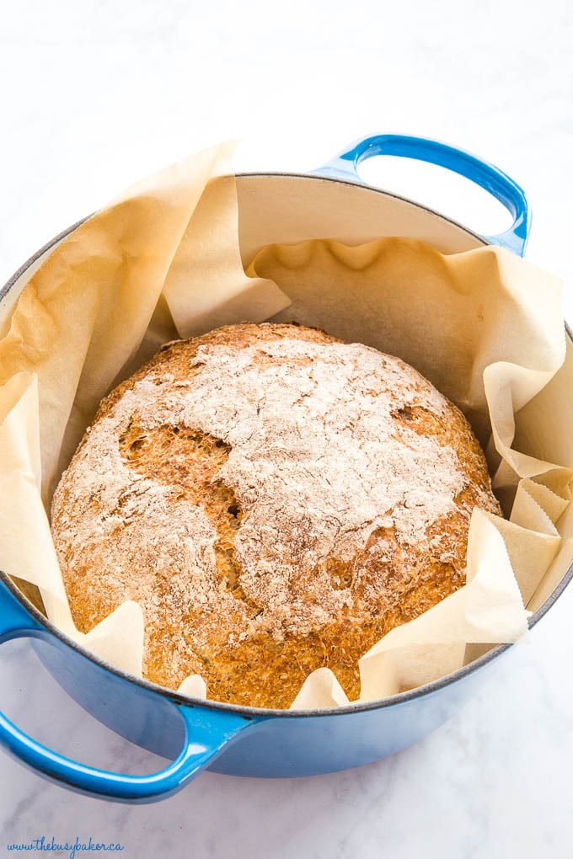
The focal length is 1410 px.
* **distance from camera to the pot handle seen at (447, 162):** 75.9 centimeters
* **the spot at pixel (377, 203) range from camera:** 75.4 centimeters
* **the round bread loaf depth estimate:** 66.5 centimeters
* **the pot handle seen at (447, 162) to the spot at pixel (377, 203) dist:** 4.4 centimeters
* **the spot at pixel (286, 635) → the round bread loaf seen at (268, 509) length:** 6.0 centimeters
